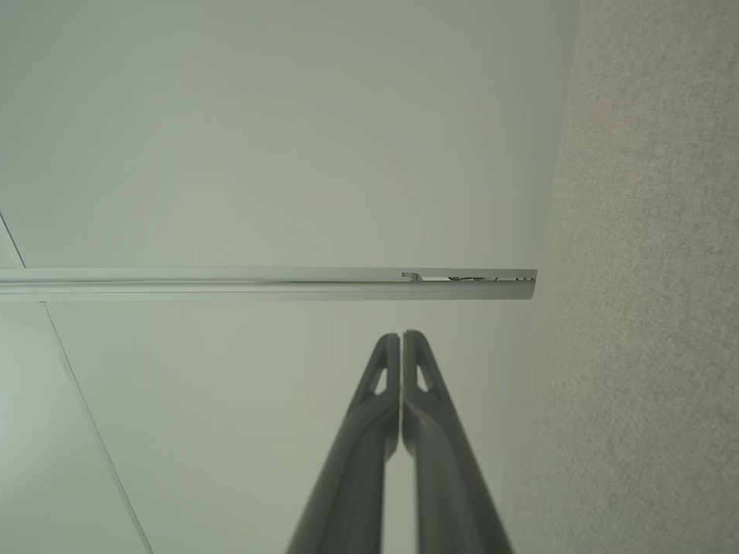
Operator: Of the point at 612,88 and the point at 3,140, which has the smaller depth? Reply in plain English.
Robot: Pretty sure it's the point at 612,88.
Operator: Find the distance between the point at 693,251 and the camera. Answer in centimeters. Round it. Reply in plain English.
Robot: 17 cm from the camera.
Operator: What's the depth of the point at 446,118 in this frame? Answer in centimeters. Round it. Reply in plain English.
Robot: It's roughly 64 cm from the lens.
